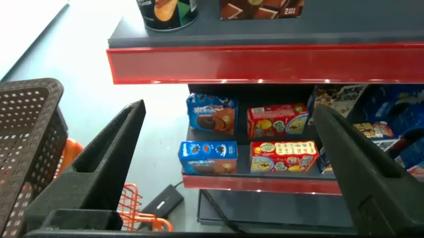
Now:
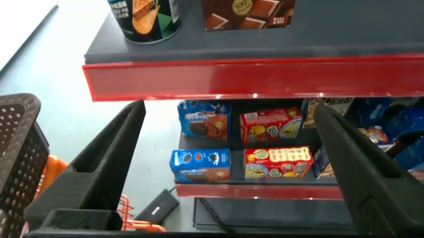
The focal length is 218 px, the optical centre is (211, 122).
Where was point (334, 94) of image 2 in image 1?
[340, 81]
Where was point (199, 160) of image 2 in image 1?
[207, 151]
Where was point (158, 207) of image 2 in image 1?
[163, 201]
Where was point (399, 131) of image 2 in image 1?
[405, 128]
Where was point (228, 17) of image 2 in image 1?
[243, 7]
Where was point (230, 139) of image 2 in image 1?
[236, 134]
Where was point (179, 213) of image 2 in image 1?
[184, 208]
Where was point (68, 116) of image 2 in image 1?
[77, 111]
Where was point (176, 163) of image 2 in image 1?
[184, 154]
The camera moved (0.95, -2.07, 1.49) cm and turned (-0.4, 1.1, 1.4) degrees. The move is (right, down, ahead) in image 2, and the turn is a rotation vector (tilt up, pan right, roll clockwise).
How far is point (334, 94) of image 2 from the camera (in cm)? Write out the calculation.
In image 1: (340, 81)
Lens distortion: small
Without the rotation = (340, 81) rotated by (0.4, -1.1, -1.4) degrees = (334, 77)
Parallax in y = 77 - 94 = -17 px
Pixels from centre = 77 - 122 = -45 px
Depth = (focal length * move down - pixels from centre * move ahead) / parallax = (218 * (-2.07) - (-45) * 1.49) / (-17) = (-451.26 - (-67.05)) / (-17) = -384.21 / (-17) = 22.6 cm
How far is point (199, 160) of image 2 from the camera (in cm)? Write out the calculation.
In image 1: (207, 151)
Lens distortion: small
Without the rotation = (207, 151) rotated by (0.4, -1.1, -1.4) degrees = (204, 150)
Parallax in y = 150 - 160 = -10 px
Pixels from centre = 150 - 122 = 28 px
Depth = (focal length * move down - pixels from centre * move ahead) / parallax = (218 * (-2.07) - 28 * 1.49) / (-10) = (-451.26 - 41.72) / (-10) = -492.98 / (-10) = 49.3 cm
